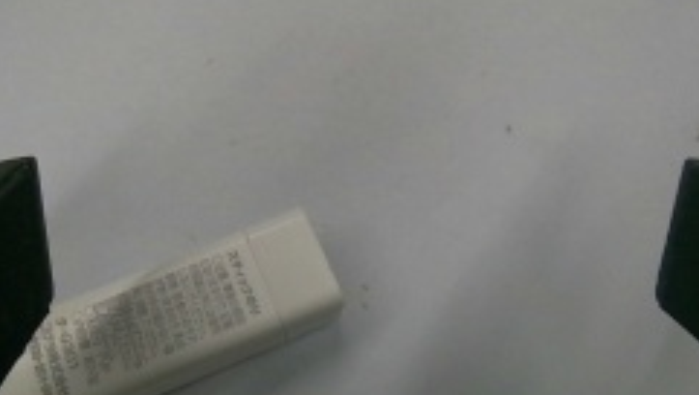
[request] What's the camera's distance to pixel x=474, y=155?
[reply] About 143 millimetres
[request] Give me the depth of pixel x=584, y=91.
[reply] About 149 millimetres
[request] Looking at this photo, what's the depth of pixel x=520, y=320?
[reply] About 132 millimetres
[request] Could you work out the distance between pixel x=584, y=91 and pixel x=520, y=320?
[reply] About 56 millimetres
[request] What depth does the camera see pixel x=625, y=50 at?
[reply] About 153 millimetres
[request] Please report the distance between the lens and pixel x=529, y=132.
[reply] About 145 millimetres
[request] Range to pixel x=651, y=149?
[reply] About 145 millimetres
